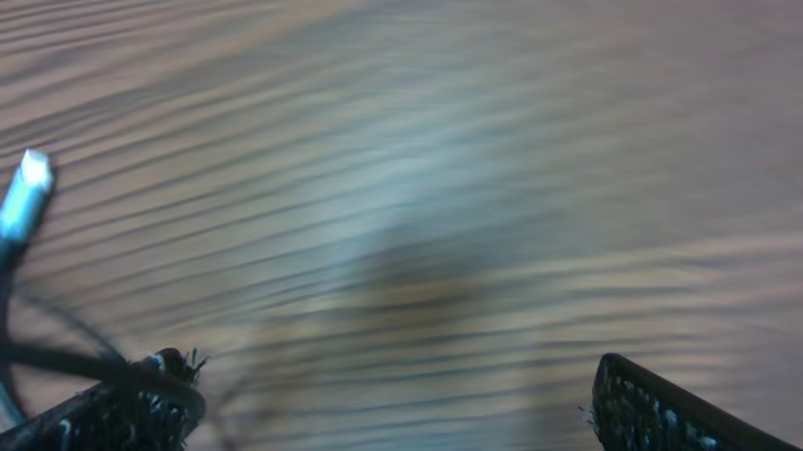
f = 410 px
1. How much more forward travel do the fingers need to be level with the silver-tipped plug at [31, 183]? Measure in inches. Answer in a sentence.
In the pointing direction, the distance still to close between the jaws and the silver-tipped plug at [31, 183] is 3.0 in.
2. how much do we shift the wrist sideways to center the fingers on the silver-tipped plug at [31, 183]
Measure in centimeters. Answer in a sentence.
In the left-right direction, the silver-tipped plug at [31, 183] is displaced from the claw by 14.4 cm to the left.
